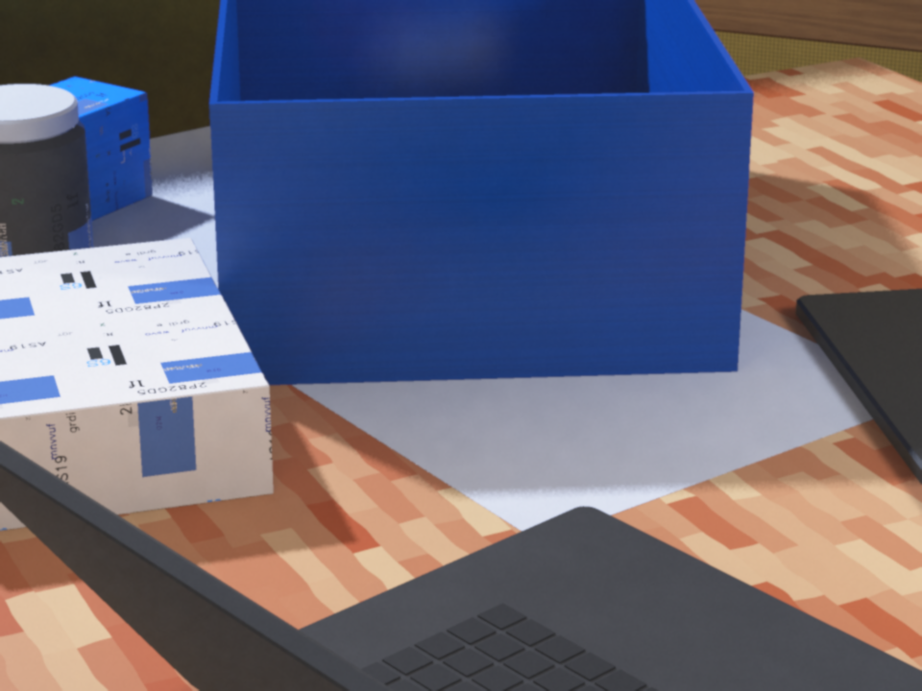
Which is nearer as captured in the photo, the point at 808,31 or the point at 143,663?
the point at 143,663

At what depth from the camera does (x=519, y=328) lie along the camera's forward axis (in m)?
1.26

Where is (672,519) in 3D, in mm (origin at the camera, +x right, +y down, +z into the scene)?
(108, 89, 1118)

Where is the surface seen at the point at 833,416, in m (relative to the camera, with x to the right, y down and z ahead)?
(0.208, 0.040, 1.228)

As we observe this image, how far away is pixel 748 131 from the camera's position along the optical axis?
1.22m

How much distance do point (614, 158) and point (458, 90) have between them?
409mm

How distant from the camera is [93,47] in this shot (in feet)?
6.23

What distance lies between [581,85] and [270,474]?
579 mm

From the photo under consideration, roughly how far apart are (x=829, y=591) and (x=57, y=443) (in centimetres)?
38.7

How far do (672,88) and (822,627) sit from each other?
0.55 metres

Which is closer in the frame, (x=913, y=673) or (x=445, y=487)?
(x=913, y=673)

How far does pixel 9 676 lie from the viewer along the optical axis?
983 mm

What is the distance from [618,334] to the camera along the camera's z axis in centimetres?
126.8

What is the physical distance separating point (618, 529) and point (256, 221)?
0.29 meters

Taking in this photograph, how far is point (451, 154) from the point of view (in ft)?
3.99

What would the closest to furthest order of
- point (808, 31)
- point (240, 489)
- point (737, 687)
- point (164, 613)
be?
point (164, 613) → point (737, 687) → point (240, 489) → point (808, 31)

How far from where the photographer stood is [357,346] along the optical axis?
4.133 ft

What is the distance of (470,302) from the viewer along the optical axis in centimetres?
125.4

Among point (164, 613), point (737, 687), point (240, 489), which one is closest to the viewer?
point (164, 613)

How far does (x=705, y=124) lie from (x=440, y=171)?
0.491 ft

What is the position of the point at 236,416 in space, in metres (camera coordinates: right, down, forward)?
(-0.114, 0.036, 1.119)

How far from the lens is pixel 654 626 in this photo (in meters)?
1.00

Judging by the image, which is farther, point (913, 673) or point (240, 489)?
point (240, 489)
